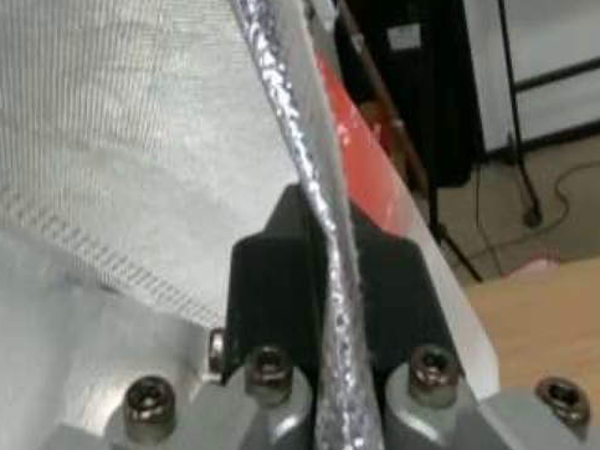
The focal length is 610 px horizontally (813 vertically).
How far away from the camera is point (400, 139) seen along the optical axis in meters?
2.664

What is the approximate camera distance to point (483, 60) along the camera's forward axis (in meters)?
2.568

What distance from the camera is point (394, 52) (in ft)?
8.592

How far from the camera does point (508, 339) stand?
0.604m

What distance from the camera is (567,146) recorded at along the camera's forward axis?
2.695 m

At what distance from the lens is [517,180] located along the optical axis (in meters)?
2.579

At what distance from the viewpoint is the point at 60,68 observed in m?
0.170

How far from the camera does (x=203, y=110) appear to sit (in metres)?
0.179

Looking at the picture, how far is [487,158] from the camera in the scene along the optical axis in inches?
107.20

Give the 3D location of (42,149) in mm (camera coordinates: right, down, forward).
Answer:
(-80, -17, 181)

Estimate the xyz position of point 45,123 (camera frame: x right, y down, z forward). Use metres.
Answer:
(-0.077, -0.023, 0.177)
